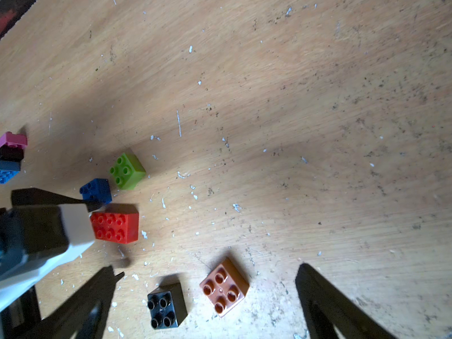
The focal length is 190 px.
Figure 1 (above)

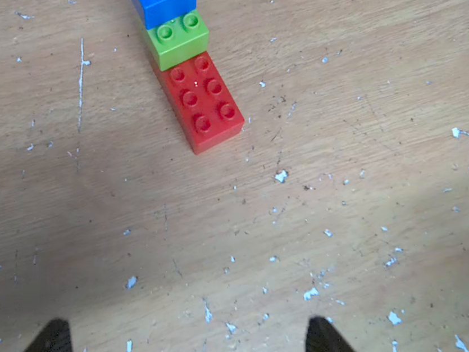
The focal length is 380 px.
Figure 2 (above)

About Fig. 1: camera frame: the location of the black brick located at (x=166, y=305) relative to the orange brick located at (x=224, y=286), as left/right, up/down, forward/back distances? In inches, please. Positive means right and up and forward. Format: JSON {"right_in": -2.1, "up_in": -1.1, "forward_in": 0.7}
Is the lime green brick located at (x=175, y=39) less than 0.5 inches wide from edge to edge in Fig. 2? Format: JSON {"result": false}
